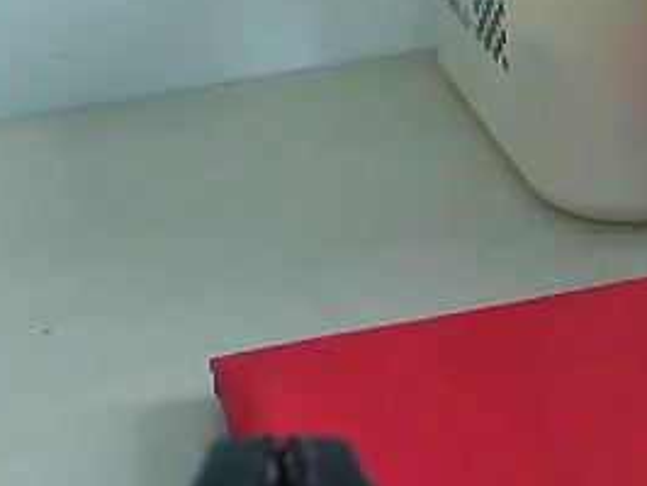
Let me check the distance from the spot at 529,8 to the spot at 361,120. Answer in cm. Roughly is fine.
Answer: around 16 centimetres
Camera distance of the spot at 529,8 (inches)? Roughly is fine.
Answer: around 19 inches
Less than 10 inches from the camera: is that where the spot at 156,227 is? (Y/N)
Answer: N
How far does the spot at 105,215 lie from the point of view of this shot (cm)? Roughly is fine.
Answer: around 57 centimetres
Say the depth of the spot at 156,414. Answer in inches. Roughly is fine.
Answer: around 17 inches
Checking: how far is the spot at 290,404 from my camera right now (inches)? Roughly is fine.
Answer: around 17 inches
